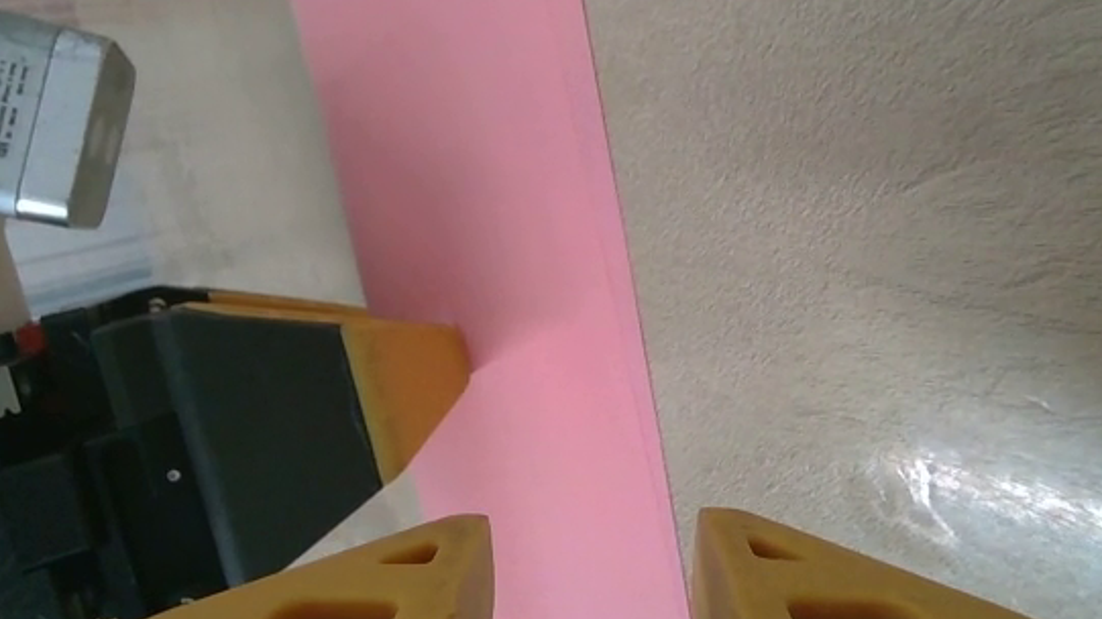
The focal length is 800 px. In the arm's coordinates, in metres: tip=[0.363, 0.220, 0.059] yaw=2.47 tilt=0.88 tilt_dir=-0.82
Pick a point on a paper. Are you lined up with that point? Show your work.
Paper: at (491, 182)
Going straight down, the gripper lands at: (841, 407)
Error right in the picture ≈ -0.096 m
Error up in the picture ≈ 0.017 m
Picture right, in the arm's axes = (cos(yaw), sin(yaw)) = (cos(2.47), sin(2.47)) = (-0.783, 0.622)
Picture up, in the arm's axes = (-sin(yaw), cos(yaw)) = (-0.622, -0.783)
Move = error right × picture right + error up × picture up = -0.096 × (-0.783, 0.622) + 0.017 × (-0.622, -0.783) = (0.065, -0.073) m
Goal = tip + move = (0.363, 0.220) + (0.065, -0.073) = (0.428, 0.147) m
Distance to move = √(0.065² + (-0.073)²) = 0.098 m
Lined up (within 0.02 m)? 0.098 ≥ 0.02, so no
